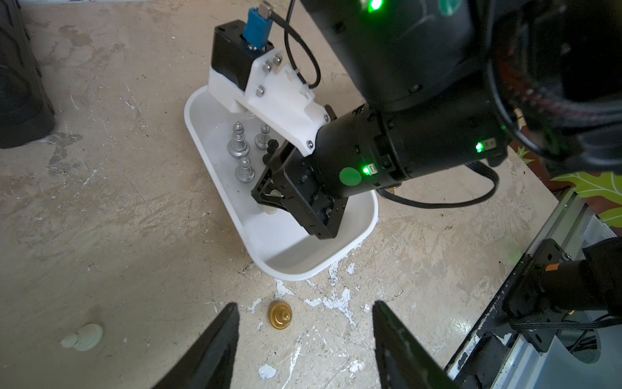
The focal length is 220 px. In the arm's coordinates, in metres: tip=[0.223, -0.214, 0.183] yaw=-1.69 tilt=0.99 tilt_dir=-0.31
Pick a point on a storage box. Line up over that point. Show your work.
Storage box: pixel (293, 274)
Where the gripper would land: (268, 315)
Error right in the image ≈ 0.014 m
Error up in the image ≈ 0.031 m
Image right, in the arm's axes = (cos(yaw), sin(yaw)) = (cos(-1.69), sin(-1.69)) = (-0.119, -0.993)
Image up, in the arm's axes = (-sin(yaw), cos(yaw)) = (0.993, -0.119)
Move = error right × image right + error up × image up = 0.014 × (-0.119, -0.993) + 0.031 × (0.993, -0.119) = (0.029, -0.018) m
New position = tip + move = (0.223, -0.214) + (0.029, -0.018) = (0.252, -0.232) m
Distance to move = √(0.029² + (-0.018)²) = 0.034 m
Lined up to begin with (within 0.02 m)? 0.034 ≥ 0.02, so no
